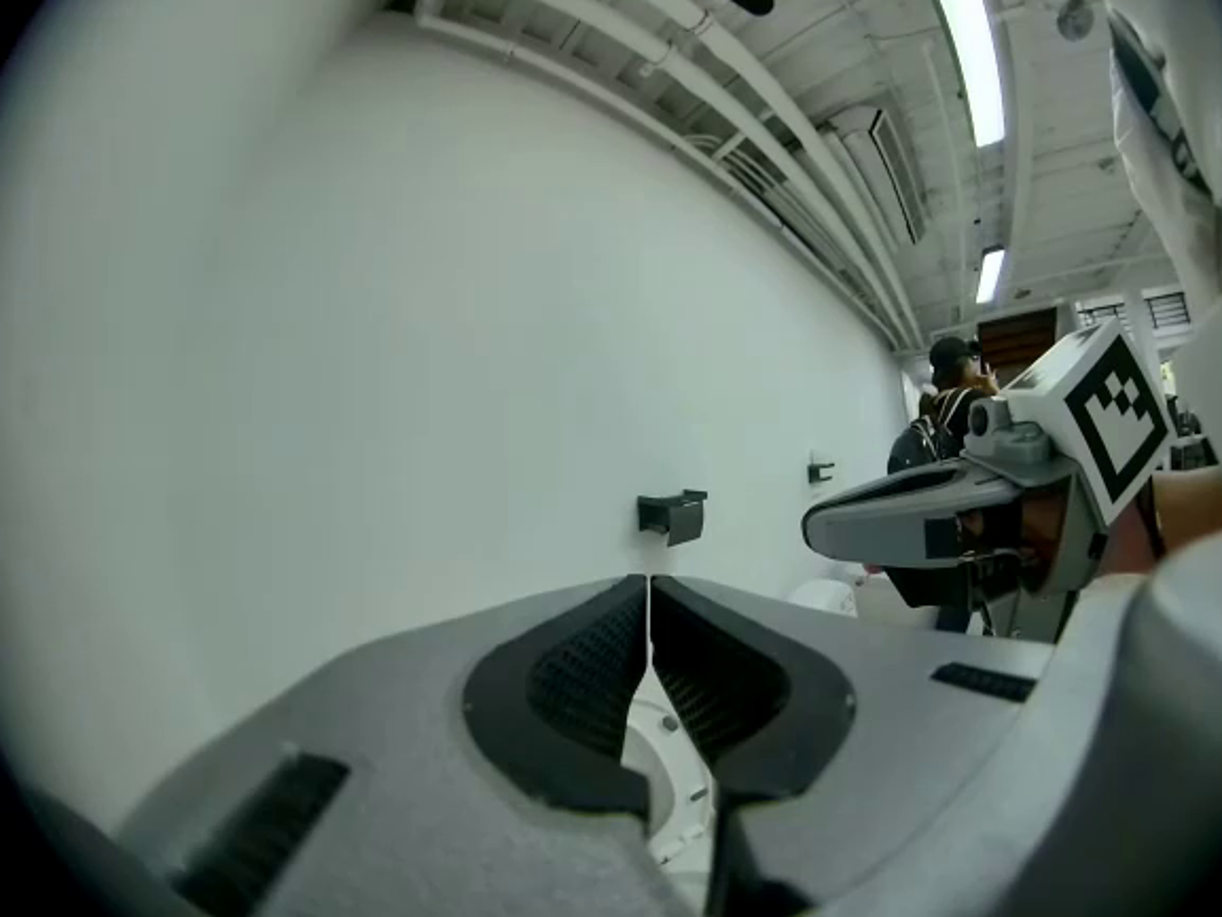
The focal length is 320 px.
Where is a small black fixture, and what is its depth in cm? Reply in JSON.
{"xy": [672, 513], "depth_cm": 77.1}
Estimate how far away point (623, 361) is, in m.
0.864
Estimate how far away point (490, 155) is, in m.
0.661
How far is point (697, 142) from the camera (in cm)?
115.4
